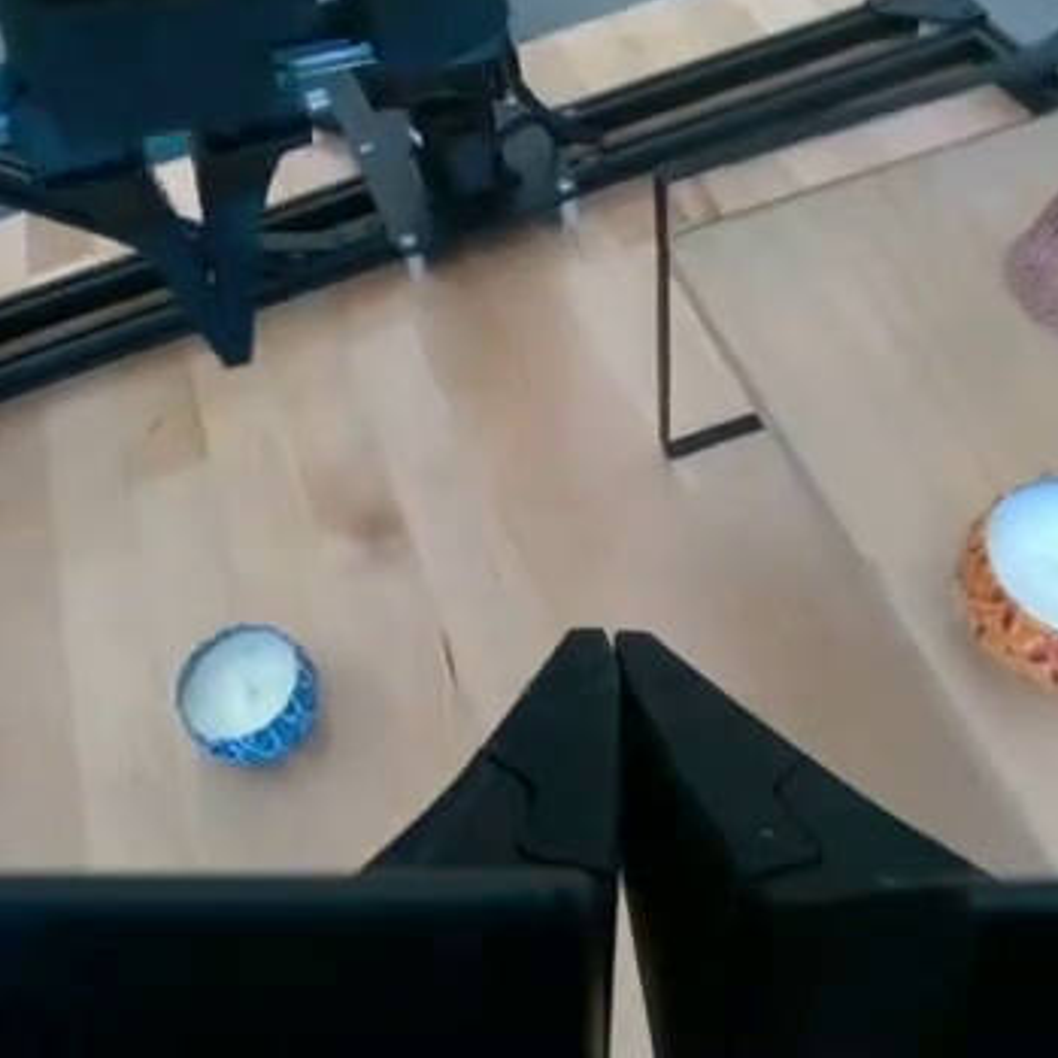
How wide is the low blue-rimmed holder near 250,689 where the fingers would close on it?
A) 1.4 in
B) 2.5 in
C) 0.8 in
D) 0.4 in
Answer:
B)
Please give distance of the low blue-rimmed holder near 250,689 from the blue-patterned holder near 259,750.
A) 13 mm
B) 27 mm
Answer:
B)
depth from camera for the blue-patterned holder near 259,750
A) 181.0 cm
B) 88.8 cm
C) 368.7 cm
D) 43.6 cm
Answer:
D)
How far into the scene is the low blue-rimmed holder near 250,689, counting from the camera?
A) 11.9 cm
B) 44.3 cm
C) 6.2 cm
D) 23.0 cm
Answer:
B)
